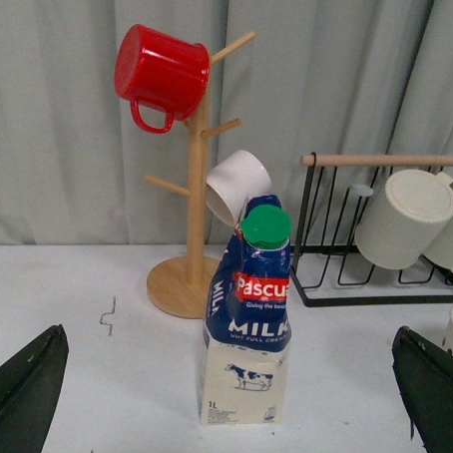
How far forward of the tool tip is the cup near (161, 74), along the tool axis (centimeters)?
30 cm
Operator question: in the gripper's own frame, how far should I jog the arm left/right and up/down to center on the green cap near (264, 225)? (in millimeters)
right: 43 mm / down: 50 mm
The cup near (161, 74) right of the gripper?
no
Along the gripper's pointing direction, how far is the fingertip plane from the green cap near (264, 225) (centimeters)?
16 cm
